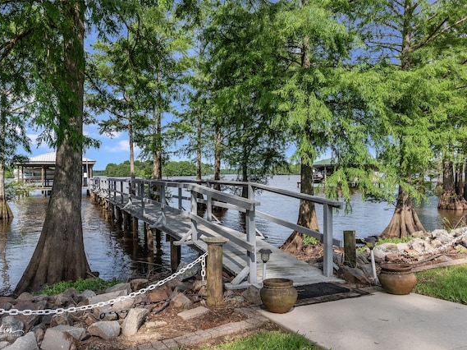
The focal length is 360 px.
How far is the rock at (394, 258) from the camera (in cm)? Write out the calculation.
Endpoints: (384, 257), (402, 259)
Physical size ≈ 38.5 cm
Apparent size = sqrt((402 - 384)^2 + (259 - 257)^2) = 18 px
Distance from the camera = focal length * physical size / apparent size = 360 * 38.5 / 18 = 770.0 cm
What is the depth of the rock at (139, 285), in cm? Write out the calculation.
Endpoints: (130, 286), (148, 281)
Physical size ≈ 31.9 cm
Apparent size = sqrt((148 - 130)^2 + (286 - 281)^2) = 19 px
Distance from the camera = focal length * physical size / apparent size = 360 * 31.9 / 19 = 604.4 cm
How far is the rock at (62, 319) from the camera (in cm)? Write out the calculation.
Endpoints: (49, 322), (72, 320)
Physical size ≈ 28.0 cm
Apparent size = sqrt((72 - 49)^2 + (322 - 320)^2) = 23 px
Distance from the camera = focal length * physical size / apparent size = 360 * 28.0 / 23 = 438.3 cm
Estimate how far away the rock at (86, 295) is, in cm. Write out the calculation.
Endpoints: (80, 299), (94, 292)
Physical size ≈ 27.4 cm
Apparent size = sqrt((94 - 80)^2 + (299 - 292)^2) = 16 px
Distance from the camera = focal length * physical size / apparent size = 360 * 27.4 / 16 = 616.5 cm
